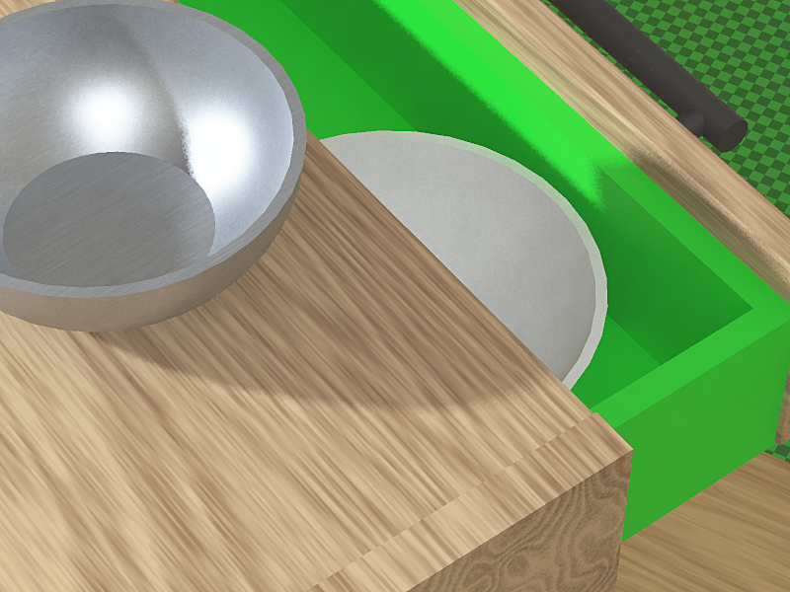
Measured from the camera, the bowl at <137, 161> is 61.9 centimeters away.
The photo places point <669, 530> at a depth of 96.2 centimeters.
The z-distance from the camera to point <478, 423> is 57.4 centimeters.
The estimated depth of point <394, 41> from the camera is 72.4 centimeters.
In camera coordinates, point <121, 357> has a depth of 58.5 centimeters.
